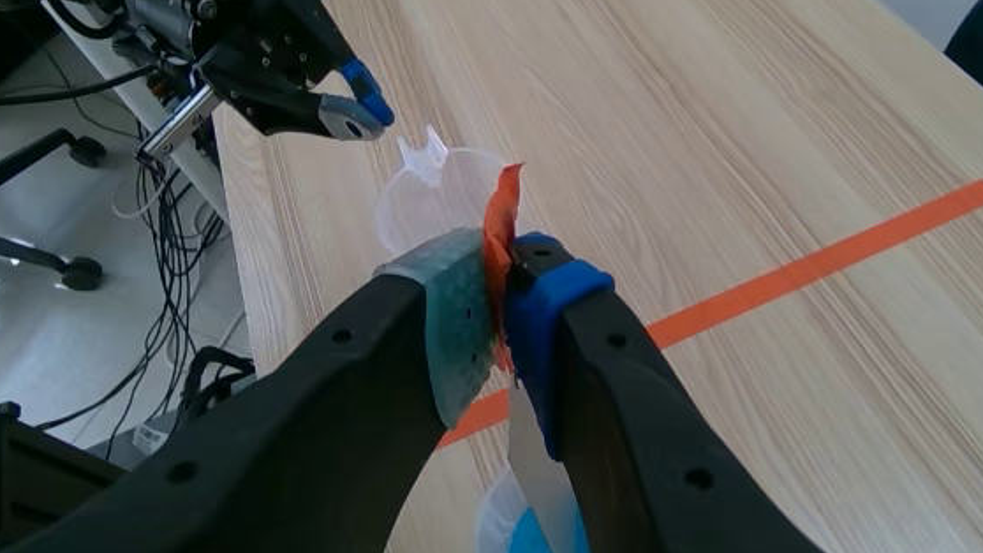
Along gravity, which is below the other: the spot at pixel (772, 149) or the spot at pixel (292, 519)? It's the spot at pixel (772, 149).
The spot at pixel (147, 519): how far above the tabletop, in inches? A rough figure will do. Its height is 15 inches.
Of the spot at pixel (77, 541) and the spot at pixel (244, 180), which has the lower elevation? It's the spot at pixel (244, 180).
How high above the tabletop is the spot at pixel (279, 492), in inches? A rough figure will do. Its height is 14 inches.
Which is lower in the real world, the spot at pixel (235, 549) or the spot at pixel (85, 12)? The spot at pixel (85, 12) is lower.
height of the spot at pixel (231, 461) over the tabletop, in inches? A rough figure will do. It's 14 inches up.
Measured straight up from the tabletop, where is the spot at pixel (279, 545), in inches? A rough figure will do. Its height is 14 inches.
